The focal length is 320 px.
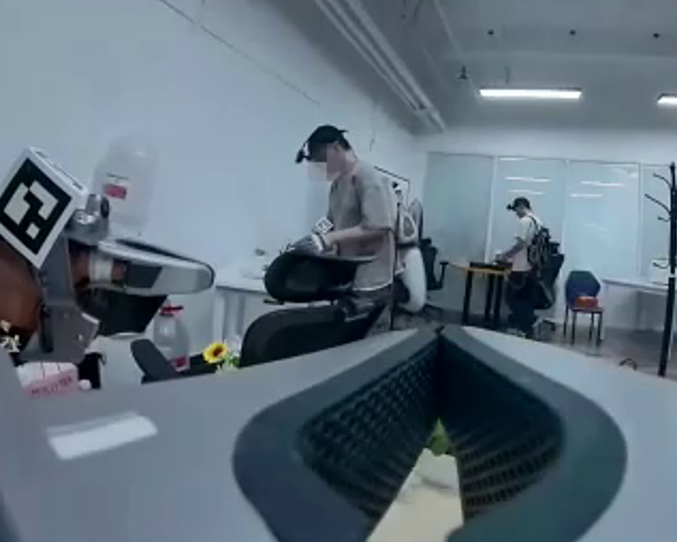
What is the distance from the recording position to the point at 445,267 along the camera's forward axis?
14.185ft

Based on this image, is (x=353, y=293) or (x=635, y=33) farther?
(x=635, y=33)

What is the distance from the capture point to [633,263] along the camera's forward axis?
313.4 centimetres

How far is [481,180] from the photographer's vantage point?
4.199 metres

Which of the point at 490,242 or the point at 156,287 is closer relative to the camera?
the point at 156,287

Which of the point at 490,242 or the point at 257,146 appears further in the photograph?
the point at 490,242

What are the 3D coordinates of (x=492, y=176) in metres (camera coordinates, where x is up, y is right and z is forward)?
(1.297, 2.160, 4.102)

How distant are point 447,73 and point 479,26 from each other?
944 mm

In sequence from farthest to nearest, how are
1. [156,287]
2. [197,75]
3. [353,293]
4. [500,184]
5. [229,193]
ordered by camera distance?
[500,184] → [229,193] → [197,75] → [353,293] → [156,287]

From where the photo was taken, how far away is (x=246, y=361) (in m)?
0.791

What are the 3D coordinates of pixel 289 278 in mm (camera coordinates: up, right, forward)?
(-20, -122, 851)

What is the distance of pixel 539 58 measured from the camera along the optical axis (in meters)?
2.858

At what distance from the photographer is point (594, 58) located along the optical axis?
7.872 feet

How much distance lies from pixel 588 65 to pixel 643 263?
2.807 meters

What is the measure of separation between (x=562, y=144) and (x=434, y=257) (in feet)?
8.102

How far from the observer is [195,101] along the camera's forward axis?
1843 millimetres

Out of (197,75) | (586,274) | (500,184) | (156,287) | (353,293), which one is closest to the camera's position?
(156,287)

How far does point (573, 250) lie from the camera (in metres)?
3.552

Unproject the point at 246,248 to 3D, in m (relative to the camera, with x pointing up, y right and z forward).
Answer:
(0.144, -0.656, 2.418)

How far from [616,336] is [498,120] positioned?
344.4 cm

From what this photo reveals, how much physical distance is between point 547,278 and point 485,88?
7.996 feet

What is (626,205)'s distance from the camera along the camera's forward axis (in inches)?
122.32

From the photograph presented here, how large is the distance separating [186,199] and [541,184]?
13.574ft
